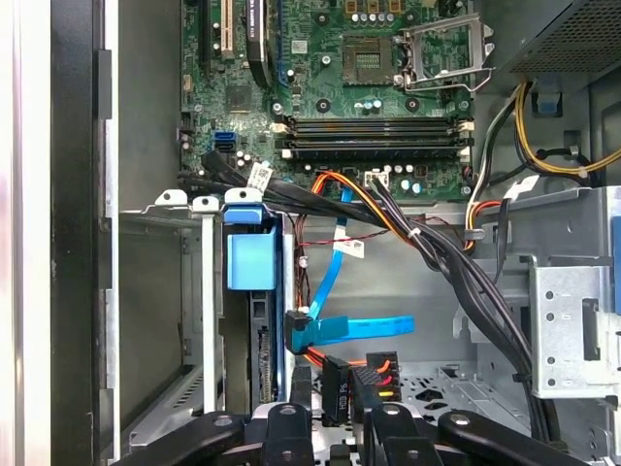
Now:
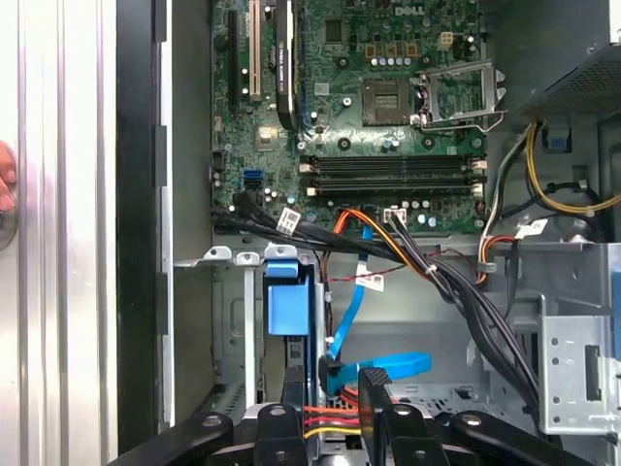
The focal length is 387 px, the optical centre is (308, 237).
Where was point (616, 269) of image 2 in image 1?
[616, 213]
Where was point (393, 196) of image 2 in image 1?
[375, 161]
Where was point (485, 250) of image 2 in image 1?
[472, 217]
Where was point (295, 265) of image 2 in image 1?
[259, 210]
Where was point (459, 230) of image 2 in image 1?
[445, 198]
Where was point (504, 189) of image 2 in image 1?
[492, 154]
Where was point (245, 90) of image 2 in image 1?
[216, 46]
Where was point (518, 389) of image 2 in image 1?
[509, 355]
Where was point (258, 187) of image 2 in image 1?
[230, 151]
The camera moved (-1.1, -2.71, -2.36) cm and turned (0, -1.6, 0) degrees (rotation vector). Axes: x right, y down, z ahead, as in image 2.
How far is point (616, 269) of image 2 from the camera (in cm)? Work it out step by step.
Same point in image 1: (616, 213)
Lens distortion: small
With the camera's turn undone = (616, 213) rotated by (0, 1.6, 0) degrees = (634, 212)
Shift in y = 212 − 269 = -57 px
Pixels from centre = 212 − 237 = -25 px
Depth = (focal length × move down − pixels from centre × move ahead) / shift = (387 × (-2.71) − (-25) × (-2.36)) / (-57) = (-1048.77 − 59) / (-57) = -1107.77 / (-57) = 19.4 cm
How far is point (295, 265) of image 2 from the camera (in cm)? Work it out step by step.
Same point in image 1: (259, 210)
Lens distortion: small
With the camera's turn undone = (259, 210) rotated by (0, 1.6, 0) degrees = (270, 210)
Shift in y = 210 − 265 = -55 px
Pixels from centre = 210 − 237 = -27 px
Depth = (focal length × move down − pixels from centre × move ahead) / shift = (387 × (-2.71) − (-27) × (-2.36)) / (-55) = (-1048.77 − 63.72) / (-55) = -1112.49 / (-55) = 20.2 cm
